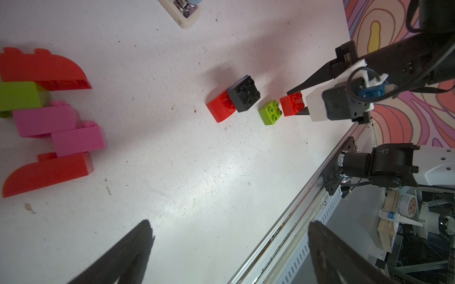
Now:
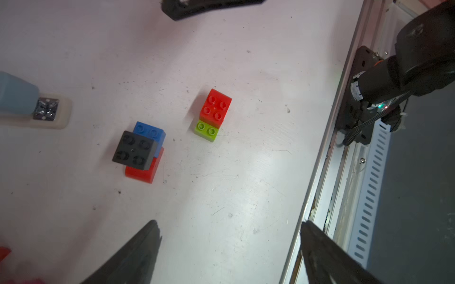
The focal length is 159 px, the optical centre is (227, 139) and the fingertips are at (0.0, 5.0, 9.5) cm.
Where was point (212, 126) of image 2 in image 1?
[277, 114]
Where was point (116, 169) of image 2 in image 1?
[202, 92]
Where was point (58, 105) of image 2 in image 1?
[195, 11]
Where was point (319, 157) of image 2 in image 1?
[306, 185]
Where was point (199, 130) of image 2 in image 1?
[268, 111]
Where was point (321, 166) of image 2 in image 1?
[304, 191]
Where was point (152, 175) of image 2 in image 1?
[223, 119]
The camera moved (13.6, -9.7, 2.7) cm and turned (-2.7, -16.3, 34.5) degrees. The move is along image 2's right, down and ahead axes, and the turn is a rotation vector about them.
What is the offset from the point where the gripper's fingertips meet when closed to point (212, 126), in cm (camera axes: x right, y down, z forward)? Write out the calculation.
In image 1: (277, 114)
Lens distortion: small
Corrected for the turn = (277, 114) rotated by (2.7, 16.3, -34.5) degrees = (301, 61)
Parallax in x = 301 - 212 = 89 px
Pixels from centre = 301 - 227 = 74 px
Depth = (focal length · move right - pixels from centre · move ahead) / parallax = (159 · 13.6 - 74 · 2.7) / 89 = (2162.4 - 199.8) / 89 = 1962.6 / 89 = 22.1 cm
Right of the camera = (x - centre x) · depth / focal length = (212 - 227) · 22.1 / 159 = -2.1 cm
Down from the camera = (y - centre y) · depth / focal length = (126 - 139) · 22.1 / 159 = -1.8 cm
From the fingertips = (right, down, depth) - fingertips = (-2.1, -1.8, 22.1) - (0.0, 5.0, 9.5) = (-2.1, -6.8, 12.6) cm
Between the fingers? no
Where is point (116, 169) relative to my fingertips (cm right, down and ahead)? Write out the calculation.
In image 1: (202, 92)
Lens distortion: small
Corrected for the turn = (202, 92) rotated by (2.7, 16.3, -34.5) degrees = (221, 95)
Parallax in x = 221 - 116 = 105 px
Pixels from centre = 221 - 227 = -6 px
Depth = (focal length · move right - pixels from centre · move ahead) / parallax = (159 · 13.6 - (-6) · 2.7) / 105 = (2162.4 - (-16.2)) / 105 = 2178.6 / 105 = 20.7 cm
Right of the camera ≈ -14.4 cm
Down from the camera ≈ 3.6 cm
From the fingertips = (right, down, depth) - fingertips = (-14.4, 3.6, 20.7) - (0.0, 5.0, 9.5) = (-14.4, -1.4, 11.2) cm
Between the fingers? no
